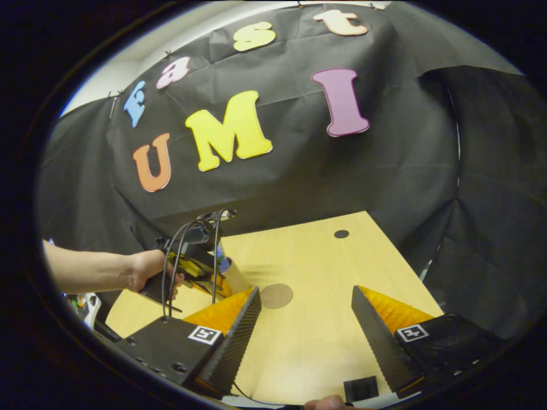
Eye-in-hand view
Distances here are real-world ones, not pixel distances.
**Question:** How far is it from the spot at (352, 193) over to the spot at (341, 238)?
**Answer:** approximately 236 millimetres

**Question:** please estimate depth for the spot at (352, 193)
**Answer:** approximately 731 millimetres

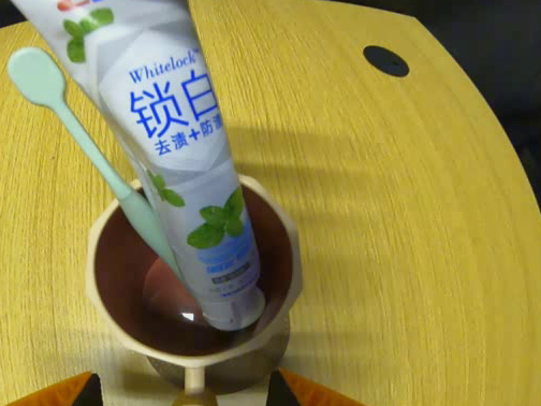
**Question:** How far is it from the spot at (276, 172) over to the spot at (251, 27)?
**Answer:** approximately 205 millimetres

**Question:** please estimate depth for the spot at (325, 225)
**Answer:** approximately 261 millimetres

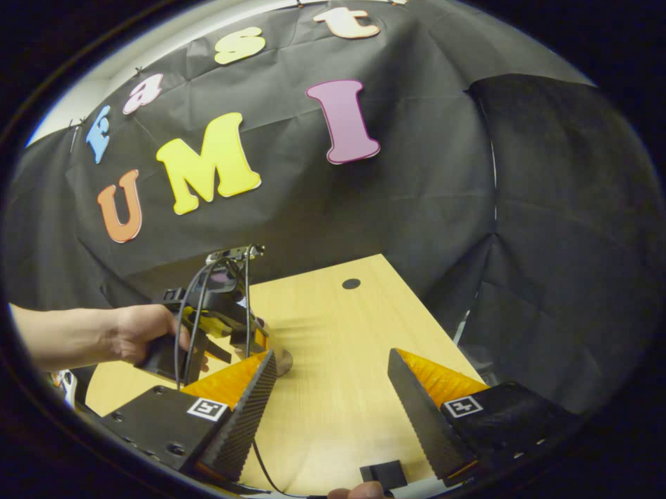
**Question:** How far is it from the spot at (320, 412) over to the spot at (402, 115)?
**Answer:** approximately 793 millimetres

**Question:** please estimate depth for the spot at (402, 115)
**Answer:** approximately 498 millimetres

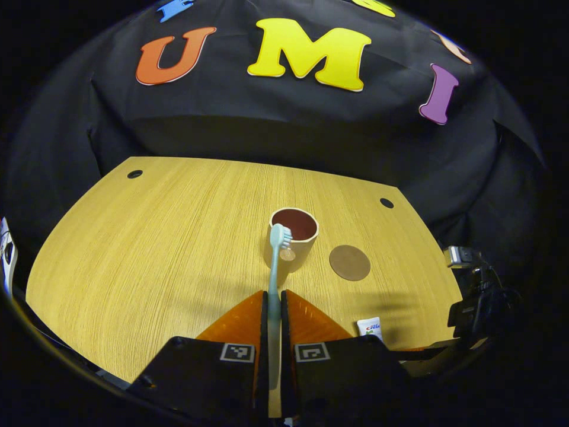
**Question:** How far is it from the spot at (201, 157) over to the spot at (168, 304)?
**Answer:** approximately 530 millimetres

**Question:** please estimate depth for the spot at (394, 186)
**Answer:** approximately 670 millimetres

